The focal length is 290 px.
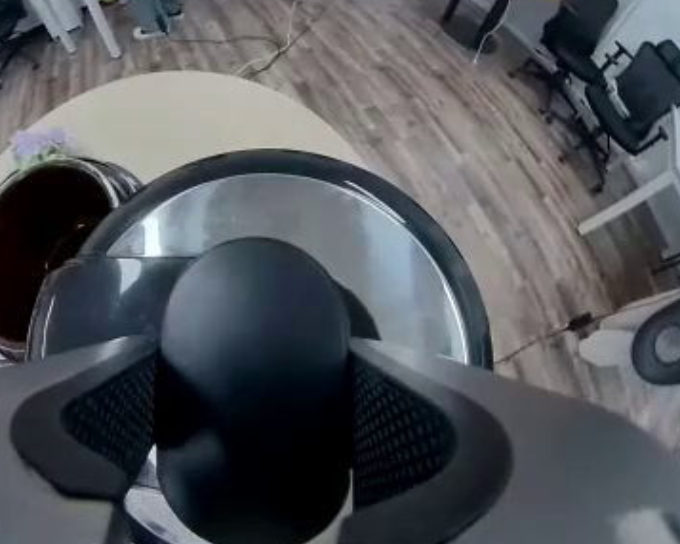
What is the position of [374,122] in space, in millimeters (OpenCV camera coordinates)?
(229, -829, 1523)

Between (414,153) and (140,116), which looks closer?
(140,116)

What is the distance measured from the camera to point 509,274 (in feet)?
4.992

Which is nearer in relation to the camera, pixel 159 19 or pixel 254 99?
pixel 254 99

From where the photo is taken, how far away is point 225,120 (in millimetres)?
515

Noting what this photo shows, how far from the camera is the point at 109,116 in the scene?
0.452 m

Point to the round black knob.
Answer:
[252,320]

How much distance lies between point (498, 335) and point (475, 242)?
1.544ft

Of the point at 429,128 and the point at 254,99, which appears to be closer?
the point at 254,99

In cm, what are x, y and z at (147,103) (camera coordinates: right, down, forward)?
(-42.8, -37.7, 48.1)

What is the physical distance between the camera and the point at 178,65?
1326 mm

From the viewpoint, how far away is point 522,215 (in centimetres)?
163.3

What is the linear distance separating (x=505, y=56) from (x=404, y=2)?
1.028m

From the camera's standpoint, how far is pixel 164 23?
4.250ft

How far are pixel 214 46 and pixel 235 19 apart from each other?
378 mm

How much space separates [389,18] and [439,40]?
1.472ft

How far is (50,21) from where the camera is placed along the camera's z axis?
958 millimetres

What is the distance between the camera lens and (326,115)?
1.464 meters
